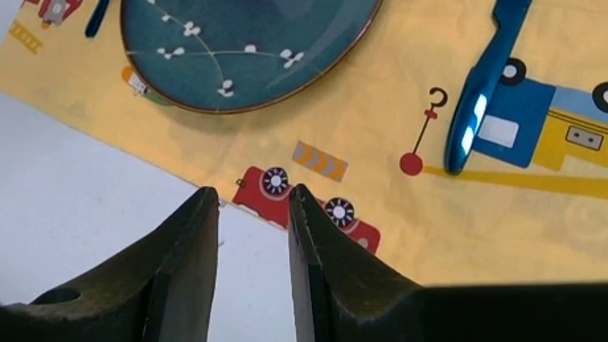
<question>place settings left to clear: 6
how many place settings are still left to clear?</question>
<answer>6 place settings</answer>
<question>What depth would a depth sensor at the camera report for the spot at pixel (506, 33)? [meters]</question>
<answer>0.310</answer>
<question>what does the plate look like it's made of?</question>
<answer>It looks like glazed ceramic.</answer>
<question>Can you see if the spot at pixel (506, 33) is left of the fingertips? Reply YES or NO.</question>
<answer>NO.</answer>
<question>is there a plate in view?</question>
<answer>Yes, part of a plate is visible at the top of the photo.</answer>
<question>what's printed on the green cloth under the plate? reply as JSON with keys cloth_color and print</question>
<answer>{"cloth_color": "yellow, not green", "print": "cartoon vehicles"}</answer>
